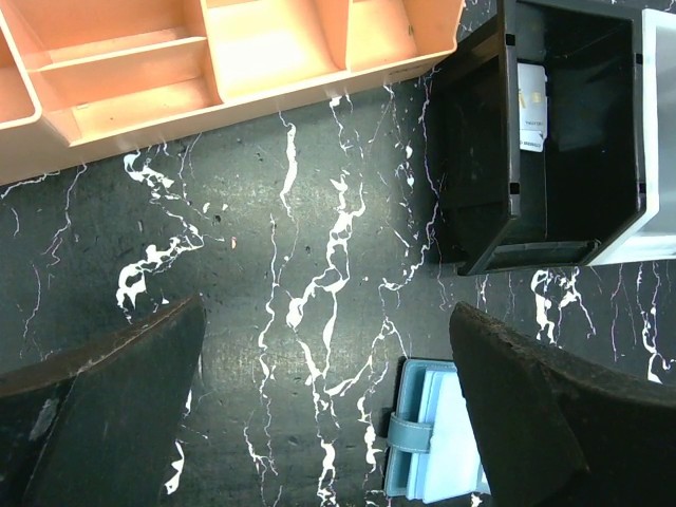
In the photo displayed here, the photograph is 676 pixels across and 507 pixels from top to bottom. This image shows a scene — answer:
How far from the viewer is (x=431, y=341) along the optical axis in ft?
1.057

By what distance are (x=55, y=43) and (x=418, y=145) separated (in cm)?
23.8

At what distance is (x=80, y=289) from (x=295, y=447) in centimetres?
17.4

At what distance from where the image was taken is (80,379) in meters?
0.077

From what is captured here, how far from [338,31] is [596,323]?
33.7cm

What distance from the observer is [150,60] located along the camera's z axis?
20.9 centimetres

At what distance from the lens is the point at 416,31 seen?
0.996 ft

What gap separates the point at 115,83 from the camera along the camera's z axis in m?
0.222

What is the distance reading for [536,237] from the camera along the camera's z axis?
13.83 inches

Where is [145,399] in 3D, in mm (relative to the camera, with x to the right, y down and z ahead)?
(-46, 36, 103)

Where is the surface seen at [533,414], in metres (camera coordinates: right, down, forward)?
(0.043, 0.033, 0.087)

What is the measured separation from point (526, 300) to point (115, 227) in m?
0.319

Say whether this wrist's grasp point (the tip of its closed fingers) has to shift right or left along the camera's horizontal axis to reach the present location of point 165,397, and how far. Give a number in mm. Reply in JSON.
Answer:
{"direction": "left", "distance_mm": 44}

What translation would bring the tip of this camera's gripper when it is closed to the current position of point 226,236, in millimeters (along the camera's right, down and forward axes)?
(-66, -32, 122)

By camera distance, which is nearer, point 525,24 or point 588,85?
point 525,24

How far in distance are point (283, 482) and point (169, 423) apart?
0.201 meters

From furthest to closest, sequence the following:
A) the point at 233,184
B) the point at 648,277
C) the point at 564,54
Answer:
the point at 648,277
the point at 564,54
the point at 233,184

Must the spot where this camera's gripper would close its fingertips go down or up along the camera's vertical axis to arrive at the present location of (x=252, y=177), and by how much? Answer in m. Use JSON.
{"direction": "up", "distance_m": 0.071}

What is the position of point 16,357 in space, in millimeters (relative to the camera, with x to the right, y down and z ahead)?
(-181, 58, 235)

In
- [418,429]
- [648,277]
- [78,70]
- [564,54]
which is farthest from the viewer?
[648,277]

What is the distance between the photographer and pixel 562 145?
337 mm

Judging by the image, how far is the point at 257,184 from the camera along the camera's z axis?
27.8cm

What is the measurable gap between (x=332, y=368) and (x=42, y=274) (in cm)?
19.2

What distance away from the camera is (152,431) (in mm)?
107

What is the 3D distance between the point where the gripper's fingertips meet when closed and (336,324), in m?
0.151

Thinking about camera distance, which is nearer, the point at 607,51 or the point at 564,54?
the point at 607,51
